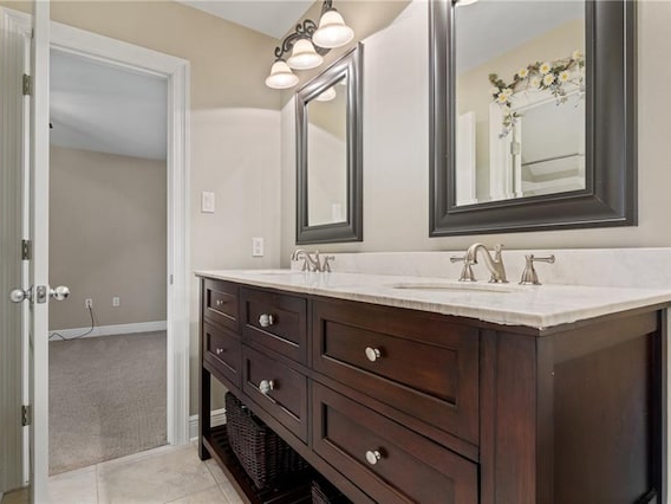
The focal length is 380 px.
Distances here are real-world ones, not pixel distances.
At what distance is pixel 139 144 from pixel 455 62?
4114 mm

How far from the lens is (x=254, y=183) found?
2375 millimetres

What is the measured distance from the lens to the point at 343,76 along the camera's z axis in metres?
1.89

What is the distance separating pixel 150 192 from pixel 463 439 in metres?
5.17

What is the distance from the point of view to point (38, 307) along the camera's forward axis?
1.21 metres

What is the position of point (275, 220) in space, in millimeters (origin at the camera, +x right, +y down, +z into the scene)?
(-386, -203, 2450)

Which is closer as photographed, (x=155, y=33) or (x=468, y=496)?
(x=468, y=496)

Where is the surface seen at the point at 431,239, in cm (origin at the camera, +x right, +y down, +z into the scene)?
(36, -5, 143)

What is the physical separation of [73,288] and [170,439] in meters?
3.32

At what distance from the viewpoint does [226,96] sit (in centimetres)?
226

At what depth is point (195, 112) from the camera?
2149mm

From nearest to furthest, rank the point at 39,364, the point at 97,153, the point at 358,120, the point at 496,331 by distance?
1. the point at 496,331
2. the point at 39,364
3. the point at 358,120
4. the point at 97,153

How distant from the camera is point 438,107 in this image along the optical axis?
1.38 meters

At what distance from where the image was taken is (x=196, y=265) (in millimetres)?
2157

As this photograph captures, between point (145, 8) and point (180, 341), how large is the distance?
5.92 feet

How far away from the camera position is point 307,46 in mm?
1836

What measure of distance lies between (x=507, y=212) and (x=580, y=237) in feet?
0.75

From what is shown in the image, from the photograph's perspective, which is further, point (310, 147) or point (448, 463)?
point (310, 147)

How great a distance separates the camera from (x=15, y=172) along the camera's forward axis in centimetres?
169

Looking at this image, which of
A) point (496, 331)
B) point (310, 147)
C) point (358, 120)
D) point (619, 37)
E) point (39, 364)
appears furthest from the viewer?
point (310, 147)

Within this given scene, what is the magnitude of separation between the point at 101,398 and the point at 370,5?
2.99 m

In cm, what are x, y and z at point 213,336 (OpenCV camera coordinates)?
(-57, 39, 176)

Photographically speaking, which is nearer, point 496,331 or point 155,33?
point 496,331
